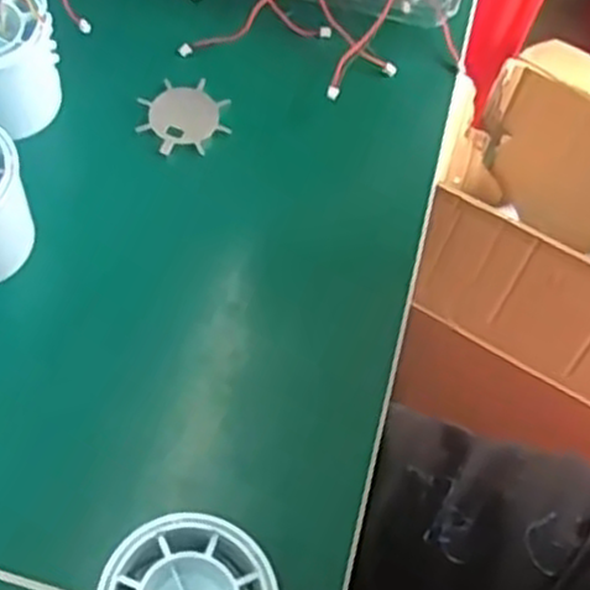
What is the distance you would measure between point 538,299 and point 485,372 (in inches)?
4.37

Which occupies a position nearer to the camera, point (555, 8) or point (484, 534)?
point (484, 534)

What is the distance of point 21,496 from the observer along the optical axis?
16.23 inches

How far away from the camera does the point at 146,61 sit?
430mm

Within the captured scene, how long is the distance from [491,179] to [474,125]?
0.239 ft

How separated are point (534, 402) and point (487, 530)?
18.60 inches

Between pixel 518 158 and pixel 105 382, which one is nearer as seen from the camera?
pixel 105 382

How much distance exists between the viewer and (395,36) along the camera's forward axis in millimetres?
434

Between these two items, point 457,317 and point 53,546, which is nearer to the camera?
point 53,546

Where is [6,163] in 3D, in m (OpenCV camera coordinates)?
(-0.113, -0.052, 0.336)

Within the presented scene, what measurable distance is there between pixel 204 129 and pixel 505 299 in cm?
49.0

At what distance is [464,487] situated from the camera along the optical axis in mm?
451

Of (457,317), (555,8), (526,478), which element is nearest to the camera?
(526,478)

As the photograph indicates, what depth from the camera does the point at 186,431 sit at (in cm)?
43.8

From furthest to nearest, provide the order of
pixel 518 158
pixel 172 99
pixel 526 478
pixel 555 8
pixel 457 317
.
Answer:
pixel 555 8 → pixel 518 158 → pixel 457 317 → pixel 526 478 → pixel 172 99

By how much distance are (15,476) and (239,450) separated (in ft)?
0.364

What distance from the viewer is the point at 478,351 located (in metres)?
0.879

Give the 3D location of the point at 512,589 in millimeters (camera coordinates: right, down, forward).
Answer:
(100, 136, 409)

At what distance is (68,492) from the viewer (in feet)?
1.379

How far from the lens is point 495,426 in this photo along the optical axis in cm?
91.5

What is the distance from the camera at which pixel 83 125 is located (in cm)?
42.7

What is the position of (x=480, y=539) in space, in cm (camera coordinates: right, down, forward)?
(8.9, 11.8, 42.5)

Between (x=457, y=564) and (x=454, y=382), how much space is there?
1.617 feet
